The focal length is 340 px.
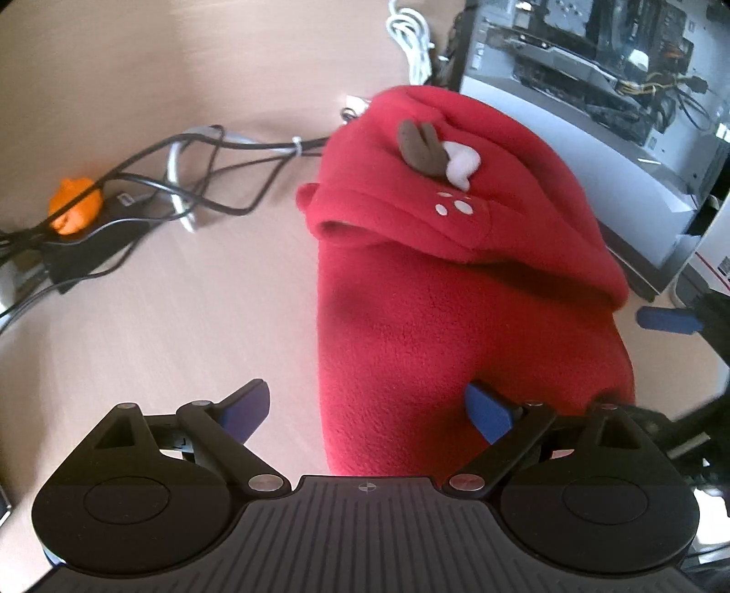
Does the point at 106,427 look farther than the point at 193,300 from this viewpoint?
No

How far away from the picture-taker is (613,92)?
0.797 ft

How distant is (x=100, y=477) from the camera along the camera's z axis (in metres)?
0.048

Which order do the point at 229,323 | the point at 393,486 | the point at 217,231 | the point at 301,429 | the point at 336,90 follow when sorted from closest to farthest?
the point at 393,486, the point at 301,429, the point at 229,323, the point at 217,231, the point at 336,90

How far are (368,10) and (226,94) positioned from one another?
19.0 centimetres

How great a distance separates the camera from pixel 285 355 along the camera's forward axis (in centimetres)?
20.3

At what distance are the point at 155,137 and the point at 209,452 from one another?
310 mm

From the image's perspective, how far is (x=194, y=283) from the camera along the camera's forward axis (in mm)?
231

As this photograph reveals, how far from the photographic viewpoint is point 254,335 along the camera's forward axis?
20.9 centimetres

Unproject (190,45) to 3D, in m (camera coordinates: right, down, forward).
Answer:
(-0.156, -0.228, 0.213)

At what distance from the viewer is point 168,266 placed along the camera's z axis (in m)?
0.239

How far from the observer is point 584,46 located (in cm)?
22.9

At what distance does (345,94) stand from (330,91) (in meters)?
0.022

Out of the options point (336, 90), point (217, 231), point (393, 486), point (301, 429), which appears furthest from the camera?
point (336, 90)

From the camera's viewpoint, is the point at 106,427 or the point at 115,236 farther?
the point at 115,236

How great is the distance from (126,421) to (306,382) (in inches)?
4.89

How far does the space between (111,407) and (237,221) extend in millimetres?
187

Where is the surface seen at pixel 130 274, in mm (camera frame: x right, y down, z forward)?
(-189, -21, 230)

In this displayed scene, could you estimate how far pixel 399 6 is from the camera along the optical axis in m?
0.298

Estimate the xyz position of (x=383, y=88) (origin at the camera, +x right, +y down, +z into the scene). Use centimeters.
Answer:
(2.4, -27.3, 38.2)

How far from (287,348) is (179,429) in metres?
0.125

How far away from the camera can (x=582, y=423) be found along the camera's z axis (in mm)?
79

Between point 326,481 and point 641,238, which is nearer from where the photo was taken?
point 326,481
